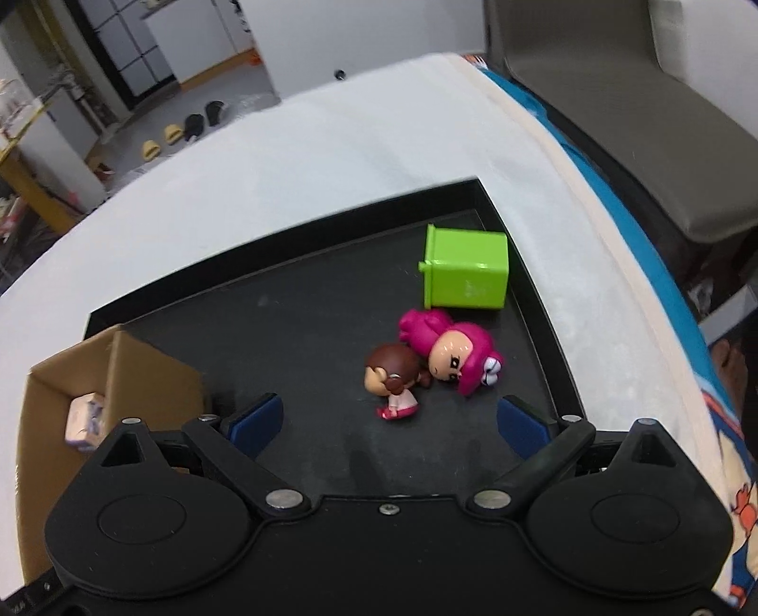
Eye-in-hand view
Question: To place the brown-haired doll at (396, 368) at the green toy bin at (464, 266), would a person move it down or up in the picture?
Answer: up

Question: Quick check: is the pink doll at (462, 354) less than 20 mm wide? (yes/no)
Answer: no

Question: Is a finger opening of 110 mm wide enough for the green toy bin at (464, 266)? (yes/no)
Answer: yes

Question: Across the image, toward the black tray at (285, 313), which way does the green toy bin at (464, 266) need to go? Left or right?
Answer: left

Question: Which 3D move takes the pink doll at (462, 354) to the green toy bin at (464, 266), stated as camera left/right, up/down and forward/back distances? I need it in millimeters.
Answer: 3 mm right, then 48 mm up, then 8 mm forward

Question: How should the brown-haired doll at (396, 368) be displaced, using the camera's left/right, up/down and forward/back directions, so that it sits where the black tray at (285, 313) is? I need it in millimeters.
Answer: 80 mm left, then 30 mm up, then 65 mm forward

